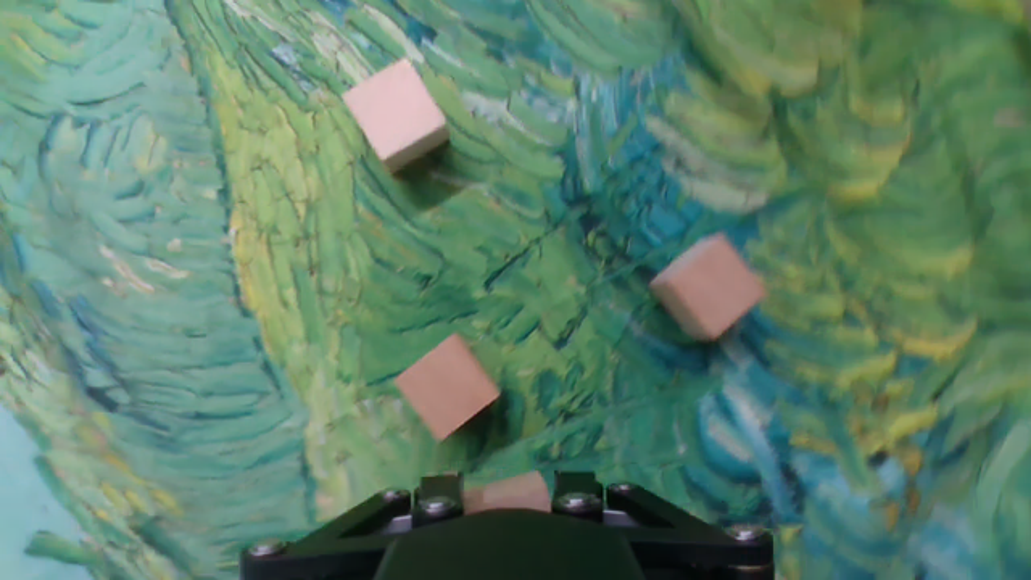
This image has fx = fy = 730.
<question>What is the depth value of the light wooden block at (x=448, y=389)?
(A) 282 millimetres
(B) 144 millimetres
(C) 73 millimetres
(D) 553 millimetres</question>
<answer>A</answer>
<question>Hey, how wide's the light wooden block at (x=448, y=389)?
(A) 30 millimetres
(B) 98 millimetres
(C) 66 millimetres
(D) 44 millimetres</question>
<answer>A</answer>
